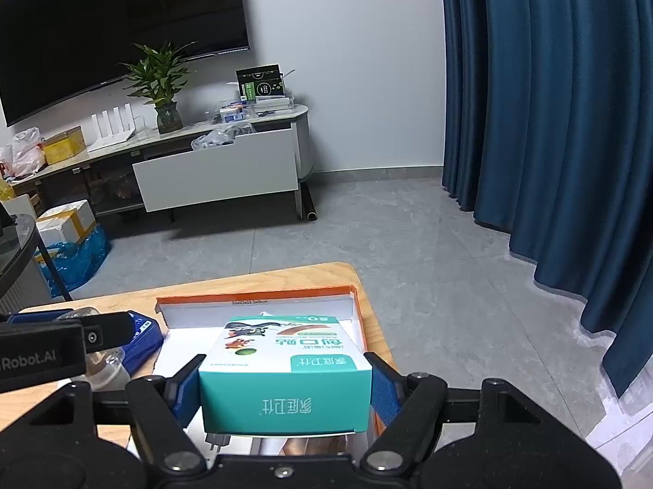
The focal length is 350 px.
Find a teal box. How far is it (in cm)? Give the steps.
Position in the image: (284, 372)
Opposite edges: (199, 374), (372, 377)
Size in the image = √((372 − 199)² + (377 − 374)²) = 173 px
Physical size ≈ 6.3 cm
Depth = focal length × physical size / size in the image = 350 × 6.3 / 173 = 12.7 cm
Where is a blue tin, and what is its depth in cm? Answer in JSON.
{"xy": [145, 337], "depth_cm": 37.8}
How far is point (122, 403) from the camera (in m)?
0.084
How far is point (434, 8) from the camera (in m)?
1.143
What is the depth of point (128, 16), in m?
1.138
